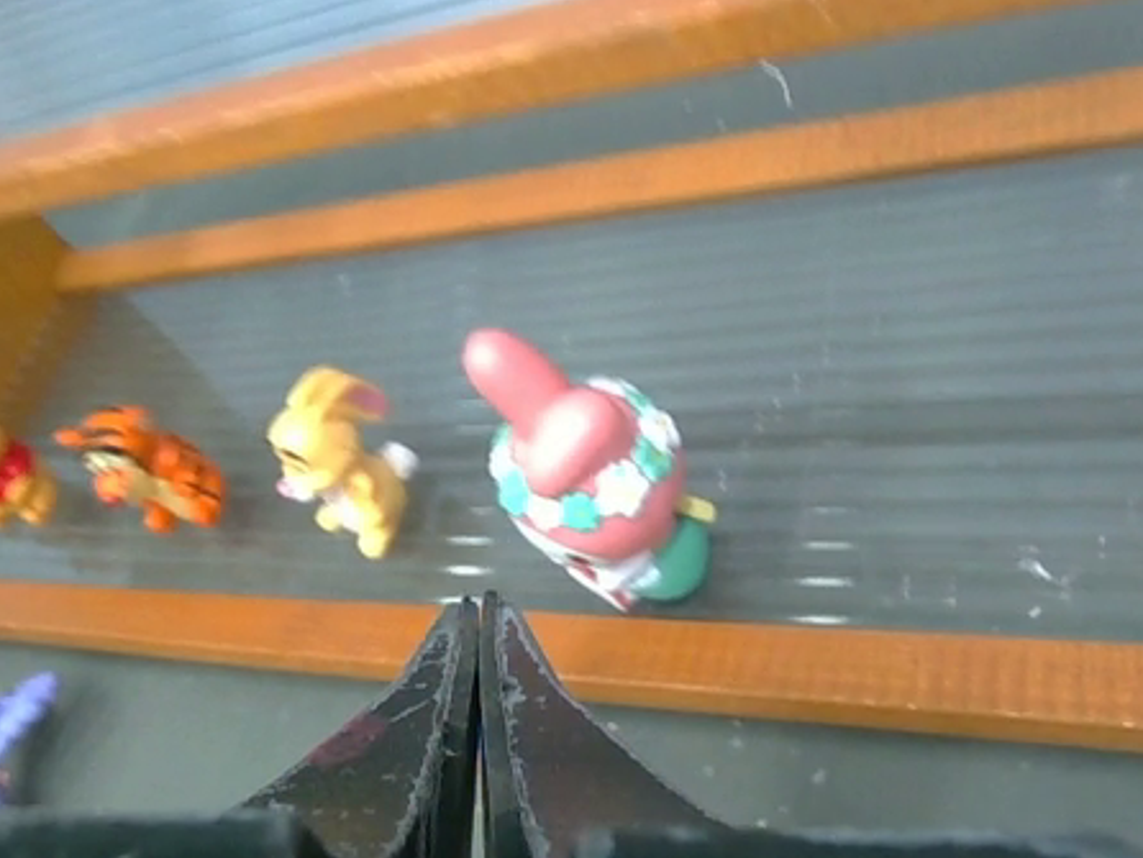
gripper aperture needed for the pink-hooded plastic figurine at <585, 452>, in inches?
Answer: approx. 1.6 in
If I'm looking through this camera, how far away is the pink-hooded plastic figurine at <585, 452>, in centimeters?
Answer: approx. 20.6 cm
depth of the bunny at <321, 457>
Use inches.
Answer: approx. 10.6 in
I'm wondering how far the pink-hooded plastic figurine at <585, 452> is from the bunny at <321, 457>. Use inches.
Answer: approx. 3.6 in
